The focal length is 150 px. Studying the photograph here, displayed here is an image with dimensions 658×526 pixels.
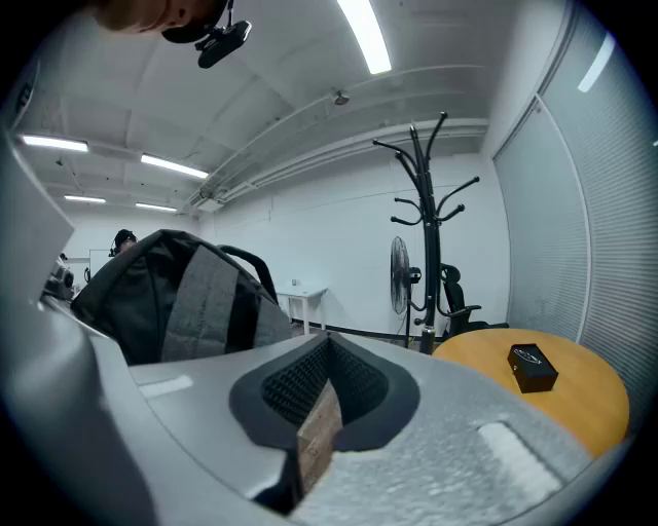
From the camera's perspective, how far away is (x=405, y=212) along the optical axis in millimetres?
1904

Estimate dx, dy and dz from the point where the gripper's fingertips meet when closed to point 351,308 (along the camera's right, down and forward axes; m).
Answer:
(0.336, 0.693, 2.181)

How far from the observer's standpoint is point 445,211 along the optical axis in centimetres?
165.2

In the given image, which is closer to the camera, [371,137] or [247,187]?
[371,137]

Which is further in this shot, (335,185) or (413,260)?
(335,185)

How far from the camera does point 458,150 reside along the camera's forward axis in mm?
1508

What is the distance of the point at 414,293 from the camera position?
187.0 centimetres

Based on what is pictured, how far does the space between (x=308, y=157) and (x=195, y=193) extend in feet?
9.956

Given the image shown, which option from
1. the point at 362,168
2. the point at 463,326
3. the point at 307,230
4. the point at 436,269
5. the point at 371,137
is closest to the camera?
the point at 436,269

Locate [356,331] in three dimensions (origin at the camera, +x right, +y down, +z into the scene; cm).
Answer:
(41.2, 110.5, 225.3)

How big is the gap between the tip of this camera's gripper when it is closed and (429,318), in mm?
523

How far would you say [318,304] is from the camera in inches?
99.14

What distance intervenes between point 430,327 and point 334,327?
2.140 meters

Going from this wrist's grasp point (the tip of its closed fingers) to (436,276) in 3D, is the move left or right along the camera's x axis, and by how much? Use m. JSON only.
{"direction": "right", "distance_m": 0.365}

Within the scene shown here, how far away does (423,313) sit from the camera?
1.818 meters

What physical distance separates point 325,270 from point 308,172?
1.743 meters

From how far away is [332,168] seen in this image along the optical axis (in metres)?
2.325

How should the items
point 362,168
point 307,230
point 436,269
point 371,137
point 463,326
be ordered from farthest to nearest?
point 307,230
point 362,168
point 371,137
point 463,326
point 436,269

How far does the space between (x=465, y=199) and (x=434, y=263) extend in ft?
6.147

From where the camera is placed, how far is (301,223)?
2603 mm

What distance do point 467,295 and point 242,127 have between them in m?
4.179

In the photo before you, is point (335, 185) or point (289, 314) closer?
point (335, 185)

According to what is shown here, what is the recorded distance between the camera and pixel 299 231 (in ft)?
8.614

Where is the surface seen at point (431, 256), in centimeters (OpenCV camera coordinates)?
(33.9, -1.1, 46.5)

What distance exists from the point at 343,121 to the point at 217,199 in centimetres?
309.0

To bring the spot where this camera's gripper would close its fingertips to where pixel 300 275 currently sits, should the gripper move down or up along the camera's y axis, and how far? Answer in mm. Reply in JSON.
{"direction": "down", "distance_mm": 227}

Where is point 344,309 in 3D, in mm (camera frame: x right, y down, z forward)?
(239, 774, 2329)
